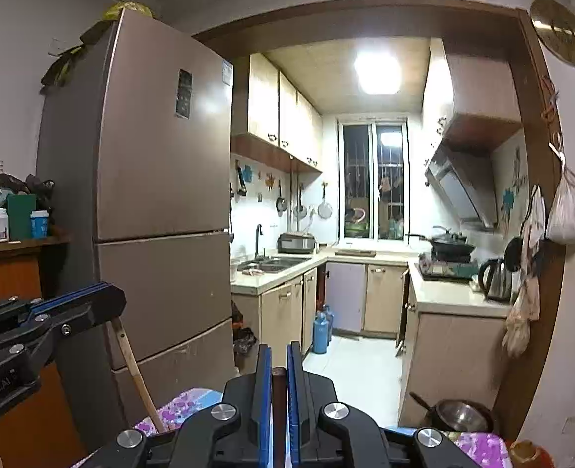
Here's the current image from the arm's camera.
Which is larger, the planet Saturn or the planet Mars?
Saturn is much larger than Mars.

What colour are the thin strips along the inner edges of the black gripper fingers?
The strips are blue.

Please identify which of the spot at (248, 268) and the spot at (494, 82) is nearest the camera. Format: JSON
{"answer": "spot at (494, 82)"}

Tell me the distance from the viewpoint to the tall fridge at (159, 211). In m, please. Format: JSON
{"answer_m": 0.82}

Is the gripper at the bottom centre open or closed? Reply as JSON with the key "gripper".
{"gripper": "closed"}

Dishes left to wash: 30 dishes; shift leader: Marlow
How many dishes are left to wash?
30 dishes

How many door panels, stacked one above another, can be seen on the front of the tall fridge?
Three panels

